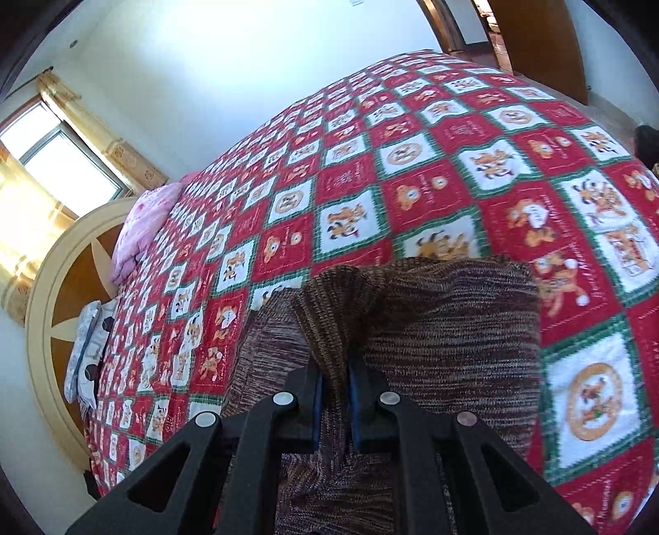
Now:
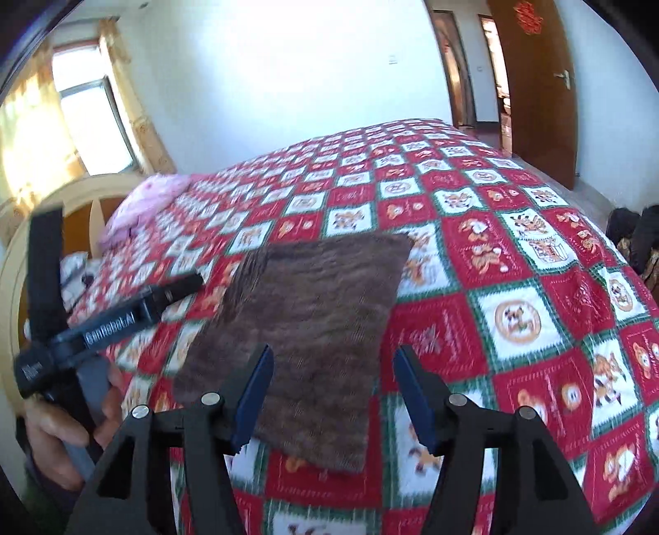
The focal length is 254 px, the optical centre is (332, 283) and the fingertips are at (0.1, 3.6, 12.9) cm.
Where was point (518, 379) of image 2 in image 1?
[575, 490]
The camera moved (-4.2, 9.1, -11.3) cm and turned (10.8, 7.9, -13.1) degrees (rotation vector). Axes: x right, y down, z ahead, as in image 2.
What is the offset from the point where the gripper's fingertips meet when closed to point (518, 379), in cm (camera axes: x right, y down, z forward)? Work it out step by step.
Match in image 1: (575, 490)
Lens distortion: too large to triangulate
Estimated depth ≈ 15.6 cm
Right of the camera ≈ 15.3 cm
Down from the camera ≈ 7.9 cm
From the fingertips = (right, down, depth) − fingertips = (15.3, 7.9, 15.6) − (0.1, 3.6, 12.9) = (15.2, 4.3, 2.7) cm
Between the fingers? no
